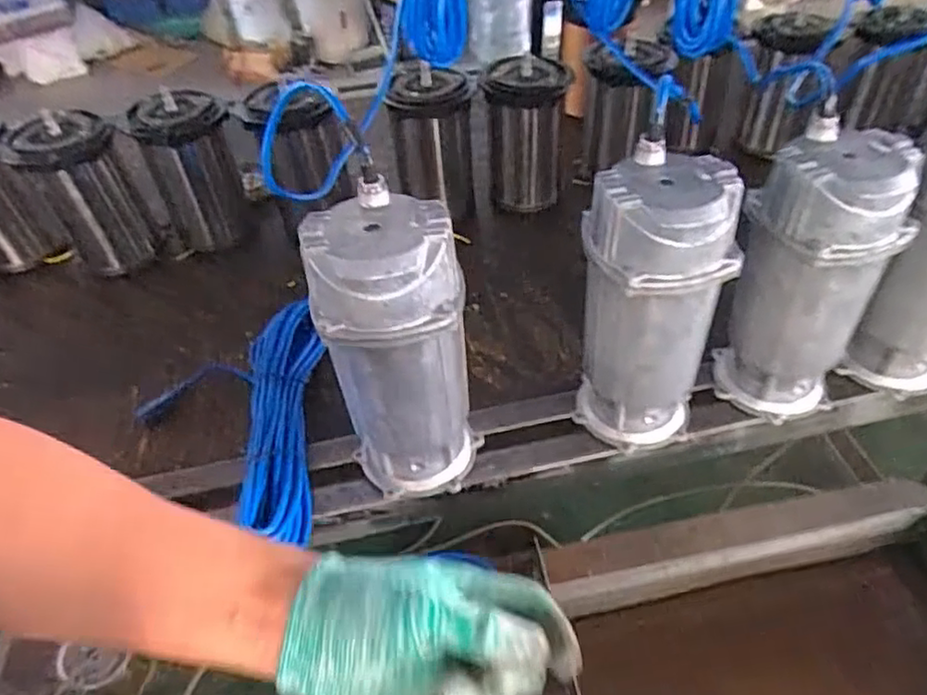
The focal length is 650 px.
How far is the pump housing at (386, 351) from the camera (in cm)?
62.4
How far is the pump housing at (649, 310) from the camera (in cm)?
65.6
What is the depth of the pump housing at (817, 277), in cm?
68.5
